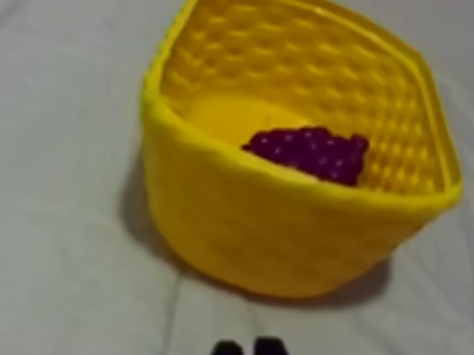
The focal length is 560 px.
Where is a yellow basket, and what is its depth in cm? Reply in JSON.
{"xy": [273, 62], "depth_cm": 43.3}
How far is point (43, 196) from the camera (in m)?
0.328
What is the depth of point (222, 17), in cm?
39.0
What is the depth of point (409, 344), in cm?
34.6
